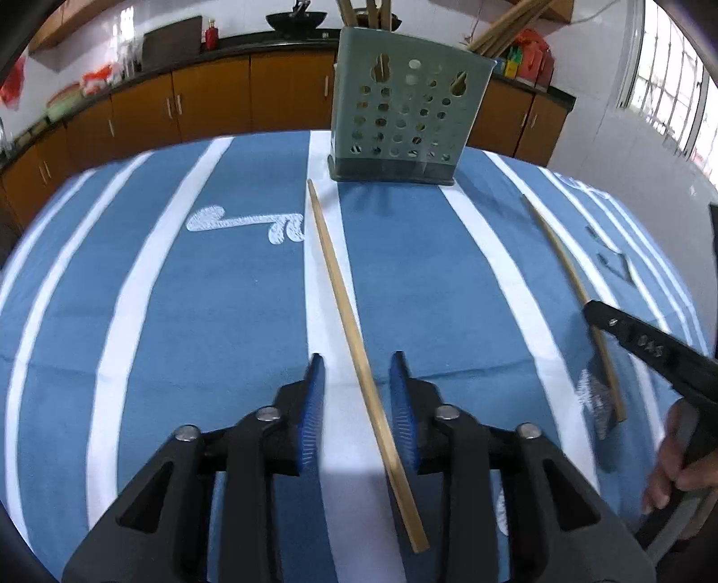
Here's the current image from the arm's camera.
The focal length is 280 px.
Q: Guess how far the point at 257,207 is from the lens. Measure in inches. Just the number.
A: 8.1
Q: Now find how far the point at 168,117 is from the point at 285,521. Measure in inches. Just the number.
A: 59.3
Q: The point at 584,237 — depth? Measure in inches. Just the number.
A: 10.0
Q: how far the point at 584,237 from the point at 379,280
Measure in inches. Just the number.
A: 11.3
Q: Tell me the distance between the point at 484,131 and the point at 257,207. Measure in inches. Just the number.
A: 63.2
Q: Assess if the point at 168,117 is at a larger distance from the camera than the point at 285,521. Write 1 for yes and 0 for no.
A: 1
